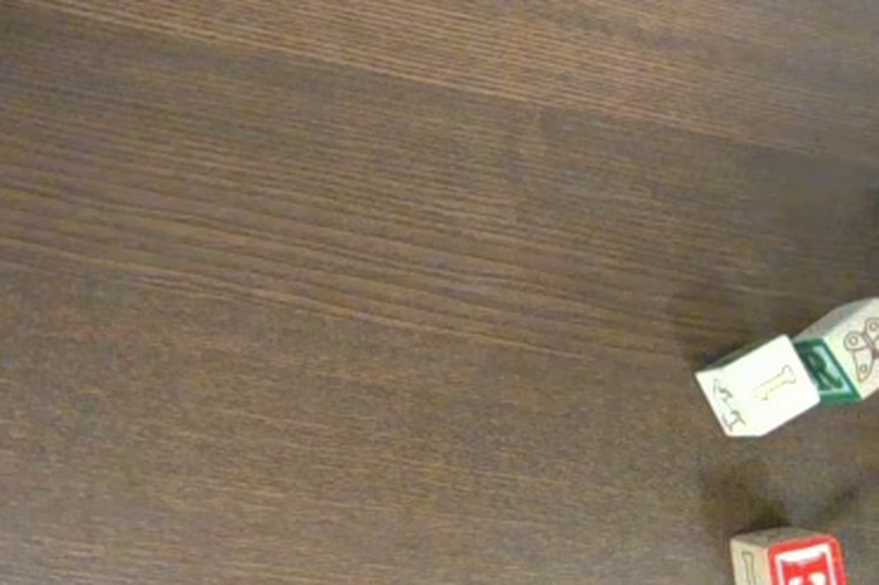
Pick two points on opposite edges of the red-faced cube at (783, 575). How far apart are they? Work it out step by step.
Actual size ≈ 4.2 cm
Edges: (735, 582), (845, 567)
Size in the image = sqrt((845 - 735)^2 + (582 - 567)^2) = 111 px
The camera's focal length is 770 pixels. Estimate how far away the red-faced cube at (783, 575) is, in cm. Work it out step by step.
Depth = focal length * actual size / size in the image = 770 * 4.2 / 111 = 29.1 cm
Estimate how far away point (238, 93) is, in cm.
31.5
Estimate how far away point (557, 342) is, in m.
0.32
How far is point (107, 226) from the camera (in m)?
0.31
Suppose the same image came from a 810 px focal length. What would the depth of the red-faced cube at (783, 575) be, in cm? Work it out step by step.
Depth = focal length * actual size / size in the image = 810 * 4.2 / 111 = 30.6 cm
